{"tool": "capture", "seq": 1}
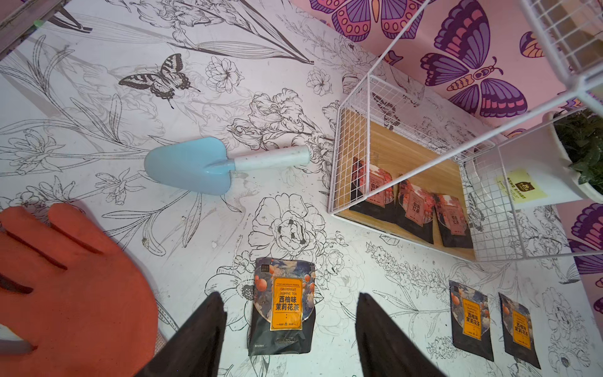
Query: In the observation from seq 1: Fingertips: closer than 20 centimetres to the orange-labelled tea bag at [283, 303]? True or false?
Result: True.
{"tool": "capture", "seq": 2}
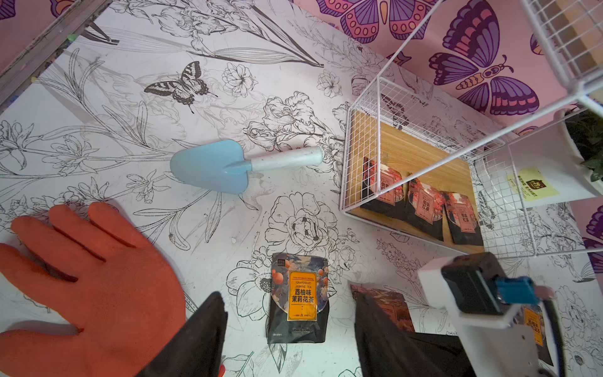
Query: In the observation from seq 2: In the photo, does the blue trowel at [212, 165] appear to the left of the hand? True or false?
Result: True.
